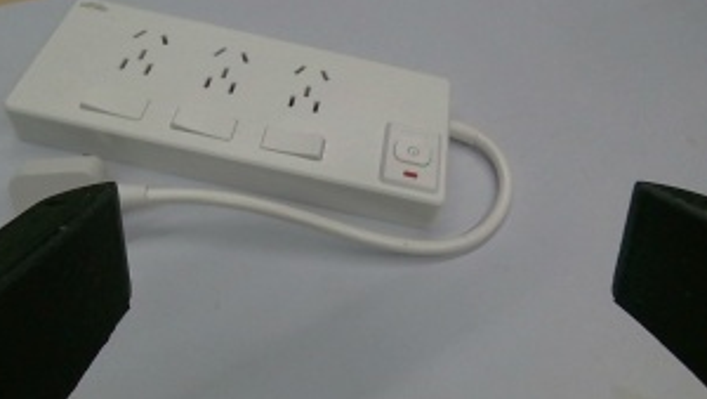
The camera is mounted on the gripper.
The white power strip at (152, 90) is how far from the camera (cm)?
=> 25.3 cm
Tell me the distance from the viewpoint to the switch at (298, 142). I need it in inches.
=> 9.7 in
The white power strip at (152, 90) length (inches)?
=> 8.3 in
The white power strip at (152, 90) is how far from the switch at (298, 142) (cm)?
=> 7.8 cm
